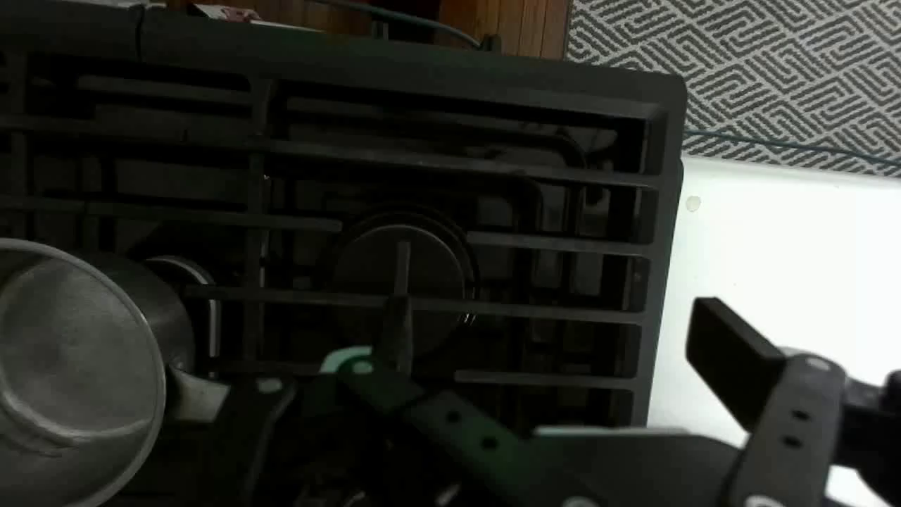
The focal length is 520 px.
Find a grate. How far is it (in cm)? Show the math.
Position in the image: (227, 145)
Opposite edges: (304, 375), (347, 38)
Apparent size = √((347 − 304)² + (375 − 38)²) = 340 px
Actual size ≈ 23.4 cm
Distance from the camera = focal length × actual size / apparent size = 520 × 23.4 / 340 = 35.8 cm
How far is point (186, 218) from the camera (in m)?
0.344
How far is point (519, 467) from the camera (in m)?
0.077
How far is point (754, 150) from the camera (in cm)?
138.2
